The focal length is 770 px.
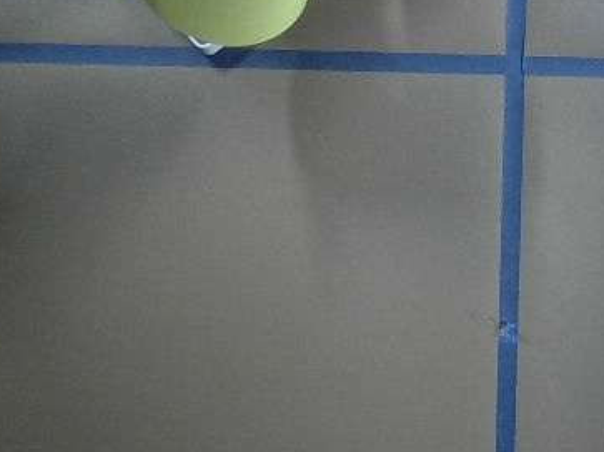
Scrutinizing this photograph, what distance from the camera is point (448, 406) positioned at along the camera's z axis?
38.1cm

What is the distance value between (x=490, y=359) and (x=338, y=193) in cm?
11.3

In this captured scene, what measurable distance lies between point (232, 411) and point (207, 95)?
158 millimetres

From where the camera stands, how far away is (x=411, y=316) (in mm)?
384

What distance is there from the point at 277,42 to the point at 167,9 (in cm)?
10.6

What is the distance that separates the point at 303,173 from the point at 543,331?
0.145m

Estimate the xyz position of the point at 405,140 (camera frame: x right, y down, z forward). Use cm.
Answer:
(5.2, -4.3, 38.8)

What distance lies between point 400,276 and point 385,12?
13.2 cm

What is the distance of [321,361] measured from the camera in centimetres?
38.7

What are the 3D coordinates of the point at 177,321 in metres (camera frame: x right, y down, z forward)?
(-0.062, 0.048, 0.393)

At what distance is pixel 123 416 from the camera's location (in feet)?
1.288

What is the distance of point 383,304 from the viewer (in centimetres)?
38.5

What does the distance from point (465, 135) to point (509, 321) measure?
0.317ft

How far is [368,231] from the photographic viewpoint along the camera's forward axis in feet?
1.271

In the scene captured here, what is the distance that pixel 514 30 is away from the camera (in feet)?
1.266

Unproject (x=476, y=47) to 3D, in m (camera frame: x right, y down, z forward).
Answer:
(0.087, -0.089, 0.387)

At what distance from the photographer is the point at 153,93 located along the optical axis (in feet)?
1.305

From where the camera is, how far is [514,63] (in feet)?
1.264
